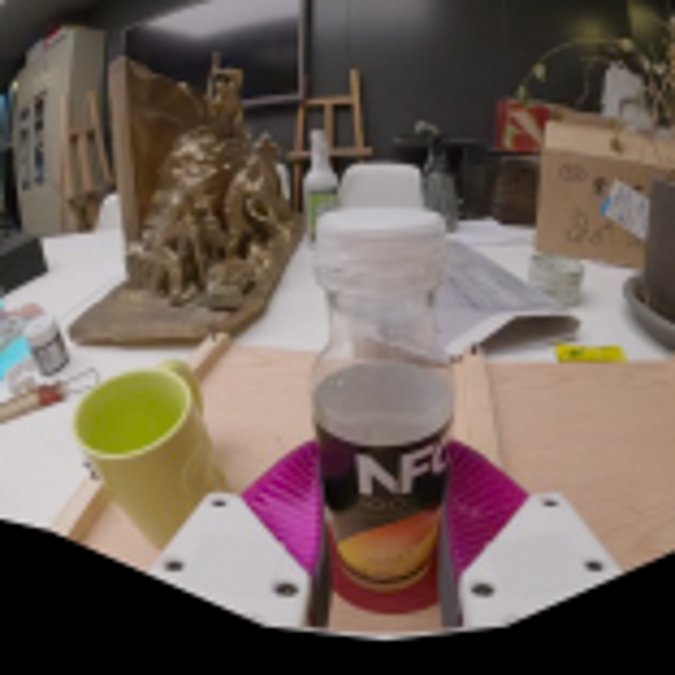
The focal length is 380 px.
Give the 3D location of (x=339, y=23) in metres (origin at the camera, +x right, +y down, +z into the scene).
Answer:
(-0.063, -1.956, 1.775)

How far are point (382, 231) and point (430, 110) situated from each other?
2.38 metres

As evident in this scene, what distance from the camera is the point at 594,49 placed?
1.47 metres

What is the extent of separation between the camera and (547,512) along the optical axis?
8.5 cm

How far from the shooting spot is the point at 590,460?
0.770 feet

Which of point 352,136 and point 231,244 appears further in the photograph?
point 352,136

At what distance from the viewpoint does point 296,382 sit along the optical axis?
0.37 m

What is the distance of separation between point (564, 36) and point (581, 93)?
42.6 centimetres

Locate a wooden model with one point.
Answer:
(205, 227)

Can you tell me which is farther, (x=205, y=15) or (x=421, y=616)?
(x=205, y=15)

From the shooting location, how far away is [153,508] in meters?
0.17

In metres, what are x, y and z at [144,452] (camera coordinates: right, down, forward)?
(-0.094, 0.057, 0.159)

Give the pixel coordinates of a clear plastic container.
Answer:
[378,266]

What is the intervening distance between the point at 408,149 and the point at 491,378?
212.3 centimetres

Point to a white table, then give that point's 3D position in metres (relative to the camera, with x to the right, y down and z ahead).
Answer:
[603, 318], at (0.361, -0.018, 0.425)

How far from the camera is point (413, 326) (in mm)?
98

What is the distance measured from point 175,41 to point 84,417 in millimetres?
2886

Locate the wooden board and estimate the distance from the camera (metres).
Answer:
(638, 447), 0.230 metres

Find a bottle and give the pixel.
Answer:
(382, 473)

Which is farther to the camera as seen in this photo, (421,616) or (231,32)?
(231,32)

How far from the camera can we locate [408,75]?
1.88m

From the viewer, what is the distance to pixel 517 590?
0.200 feet

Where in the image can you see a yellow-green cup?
[144,439]
